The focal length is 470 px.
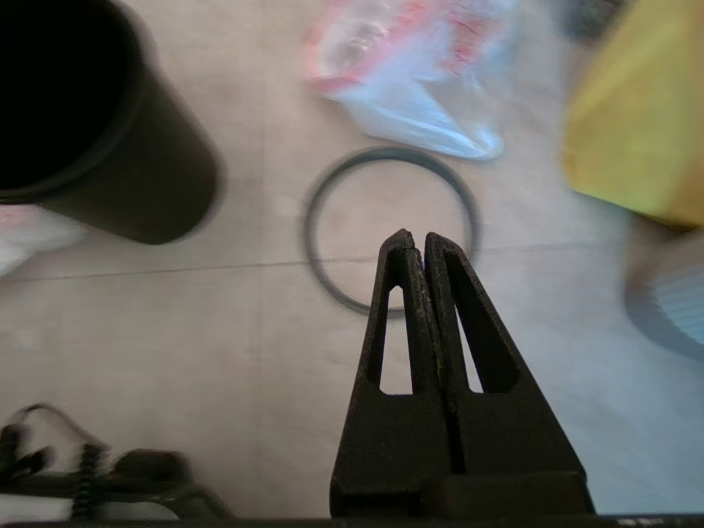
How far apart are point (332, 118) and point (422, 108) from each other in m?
0.165

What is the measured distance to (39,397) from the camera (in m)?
0.705

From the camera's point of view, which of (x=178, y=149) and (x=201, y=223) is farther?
(x=201, y=223)

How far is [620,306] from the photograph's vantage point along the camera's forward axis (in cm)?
62.7

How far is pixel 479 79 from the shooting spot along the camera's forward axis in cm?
69.9

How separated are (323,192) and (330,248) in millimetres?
88

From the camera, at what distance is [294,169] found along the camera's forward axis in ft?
2.382

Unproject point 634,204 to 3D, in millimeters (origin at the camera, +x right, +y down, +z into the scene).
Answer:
(360, -76, 572)

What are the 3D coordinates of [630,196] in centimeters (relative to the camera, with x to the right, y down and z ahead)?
(35.4, -8.6, 57.1)

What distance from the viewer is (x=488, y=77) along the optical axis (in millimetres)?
714

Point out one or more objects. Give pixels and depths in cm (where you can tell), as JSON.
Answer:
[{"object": "full trash bag", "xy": [419, 89], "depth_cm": 60.7}, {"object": "bin", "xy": [156, 175], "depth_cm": 56.0}, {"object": "rim ring", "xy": [321, 197]}, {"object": "yellow bag", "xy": [669, 139], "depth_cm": 49.7}]

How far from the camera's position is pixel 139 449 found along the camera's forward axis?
0.665 metres

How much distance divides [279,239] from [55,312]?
1.161 ft

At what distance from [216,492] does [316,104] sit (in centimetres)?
58.1

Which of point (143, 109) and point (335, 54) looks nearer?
point (143, 109)

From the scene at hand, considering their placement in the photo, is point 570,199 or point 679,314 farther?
point 570,199

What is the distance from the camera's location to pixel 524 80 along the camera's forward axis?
703mm

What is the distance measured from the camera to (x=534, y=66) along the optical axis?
0.704 metres
